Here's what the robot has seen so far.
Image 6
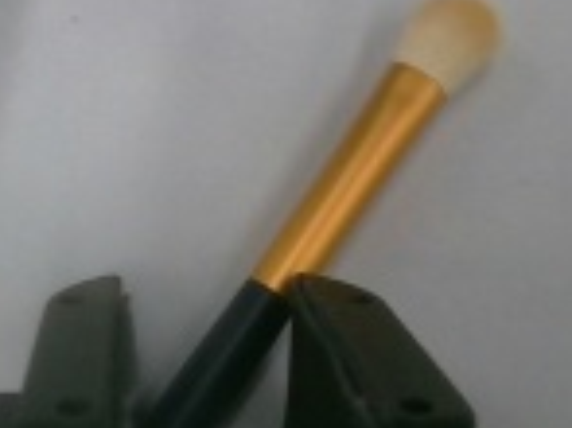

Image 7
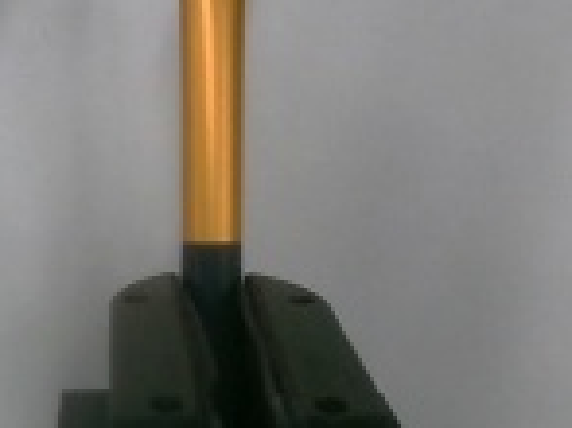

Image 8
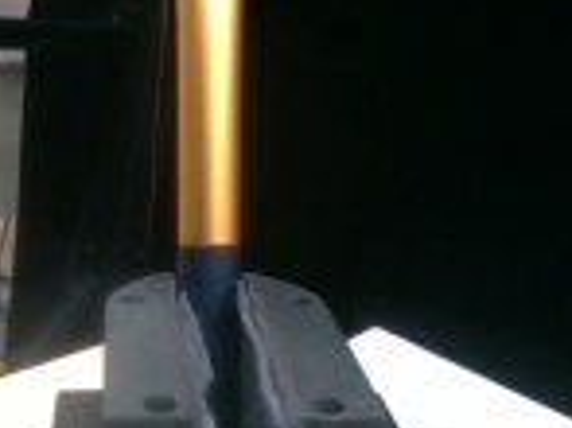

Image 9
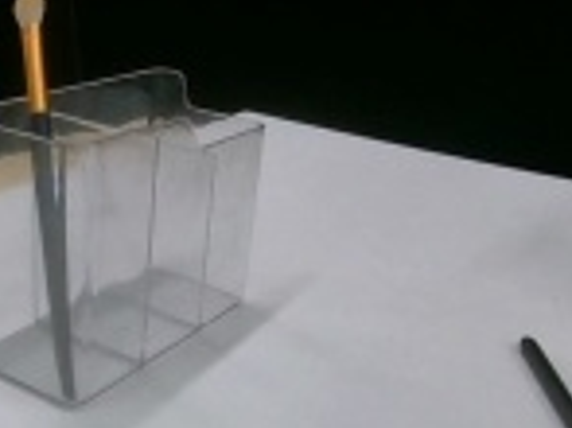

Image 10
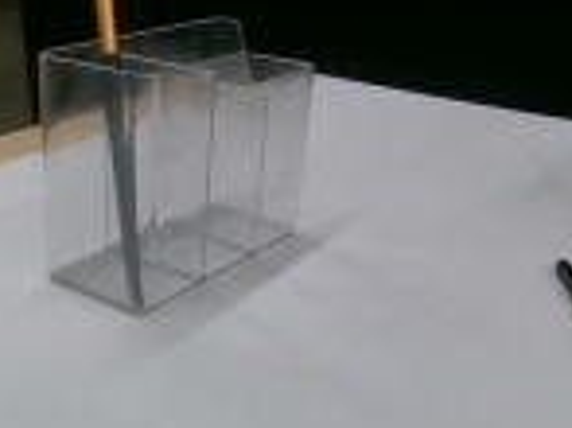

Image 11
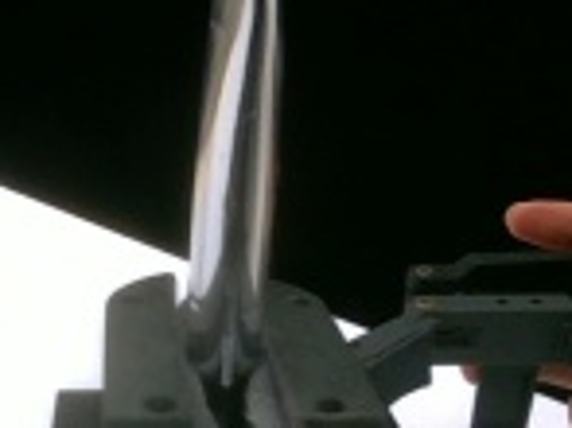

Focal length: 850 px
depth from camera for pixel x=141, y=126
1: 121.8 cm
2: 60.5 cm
1
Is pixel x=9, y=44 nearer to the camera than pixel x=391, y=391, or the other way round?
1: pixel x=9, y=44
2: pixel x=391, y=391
2
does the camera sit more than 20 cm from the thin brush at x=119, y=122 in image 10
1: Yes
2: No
1
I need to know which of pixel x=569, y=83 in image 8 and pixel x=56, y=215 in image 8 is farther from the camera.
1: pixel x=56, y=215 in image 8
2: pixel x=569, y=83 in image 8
1
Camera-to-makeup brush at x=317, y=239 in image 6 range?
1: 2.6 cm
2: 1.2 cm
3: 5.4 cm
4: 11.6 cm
4
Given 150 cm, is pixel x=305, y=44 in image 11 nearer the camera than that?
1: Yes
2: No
1
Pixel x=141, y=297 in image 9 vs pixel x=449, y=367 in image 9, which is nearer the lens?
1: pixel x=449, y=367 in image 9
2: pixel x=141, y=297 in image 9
2
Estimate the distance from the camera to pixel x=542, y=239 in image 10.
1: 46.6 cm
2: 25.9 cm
1
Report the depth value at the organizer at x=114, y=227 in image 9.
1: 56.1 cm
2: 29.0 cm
2
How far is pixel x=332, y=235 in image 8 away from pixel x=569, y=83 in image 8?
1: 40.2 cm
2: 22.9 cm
1
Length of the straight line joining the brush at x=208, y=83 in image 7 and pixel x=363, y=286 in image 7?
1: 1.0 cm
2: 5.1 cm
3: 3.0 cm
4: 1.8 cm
2
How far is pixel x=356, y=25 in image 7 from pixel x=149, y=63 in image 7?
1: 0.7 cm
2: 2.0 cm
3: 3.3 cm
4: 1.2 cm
3
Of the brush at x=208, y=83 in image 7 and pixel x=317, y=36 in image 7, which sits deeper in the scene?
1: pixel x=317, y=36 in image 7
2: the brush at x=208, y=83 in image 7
1
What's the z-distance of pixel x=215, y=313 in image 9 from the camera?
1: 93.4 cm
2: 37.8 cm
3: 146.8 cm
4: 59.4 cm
2
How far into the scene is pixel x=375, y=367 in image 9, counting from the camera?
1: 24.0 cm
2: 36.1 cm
2
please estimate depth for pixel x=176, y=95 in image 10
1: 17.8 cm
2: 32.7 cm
2
